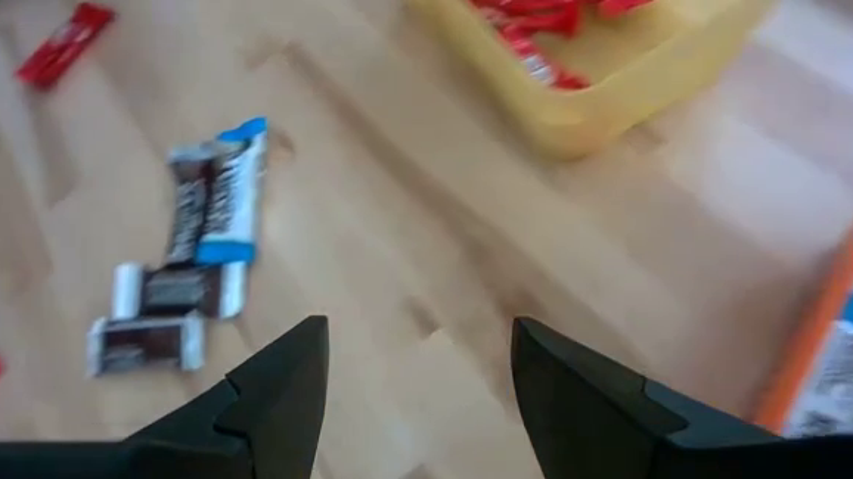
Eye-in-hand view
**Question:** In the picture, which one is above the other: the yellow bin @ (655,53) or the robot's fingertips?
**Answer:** The yellow bin @ (655,53) appears above the robot's fingertips in the picture.

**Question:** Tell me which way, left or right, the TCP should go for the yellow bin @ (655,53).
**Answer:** From what I can see, right.

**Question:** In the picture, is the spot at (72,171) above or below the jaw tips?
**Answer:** In the picture, the spot at (72,171) is above the jaw tips.

